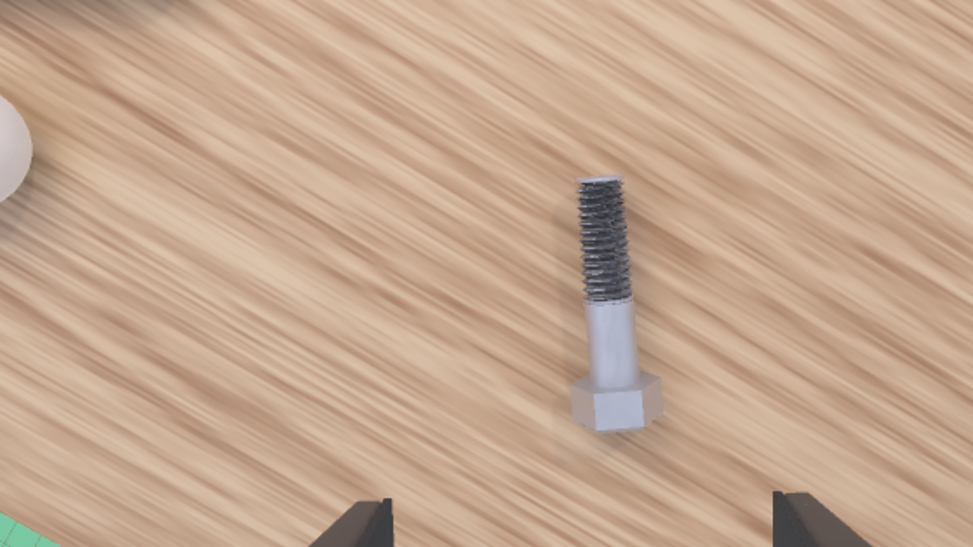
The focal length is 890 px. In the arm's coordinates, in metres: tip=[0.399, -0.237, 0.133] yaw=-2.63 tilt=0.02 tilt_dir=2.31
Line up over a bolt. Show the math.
Bolt: at (610, 319)
Spot straight below the gripper: (575, 338)
Gap right in the picture ~ 0.010 m
Gap up in the picture ~ 0.010 m
Picture right, in the arm's axes = (cos(yaw), sin(yaw)) = (cos(-2.63), sin(-2.63)) = (-0.872, -0.490)
Picture up, in the arm's axes = (-sin(yaw), cos(yaw)) = (0.490, -0.872)
Move = gap right * picture right + gap up * picture up = 0.010 * (-0.872, -0.490) + 0.010 * (0.490, -0.872) = (-0.004, -0.014) m
Target = tip + move = (0.399, -0.237) + (-0.004, -0.014) = (0.395, -0.251) m
Length of the move = sqrt((-0.004)**2 + (-0.014)**2) = 0.015 m
Lined up to begin with (within 0.02 m)? 0.015 < 0.02, so yes
